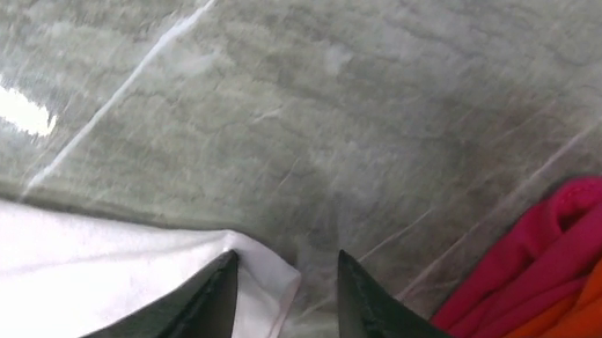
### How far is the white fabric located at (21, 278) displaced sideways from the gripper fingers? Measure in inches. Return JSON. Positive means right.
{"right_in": -3.3}

